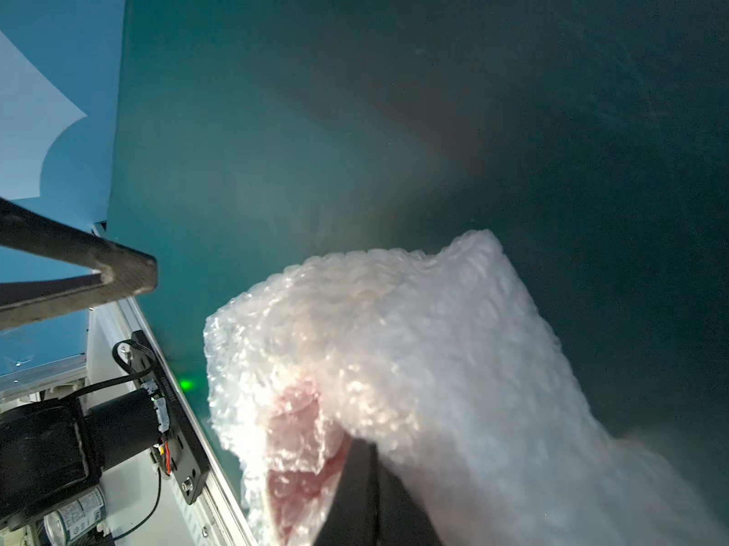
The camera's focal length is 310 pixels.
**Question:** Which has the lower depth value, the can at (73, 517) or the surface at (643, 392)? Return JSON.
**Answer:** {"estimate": "surface at (643, 392)"}

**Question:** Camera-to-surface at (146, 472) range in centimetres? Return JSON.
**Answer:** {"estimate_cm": 45.0}

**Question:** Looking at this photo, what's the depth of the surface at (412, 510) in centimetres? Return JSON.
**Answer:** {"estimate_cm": 6.5}

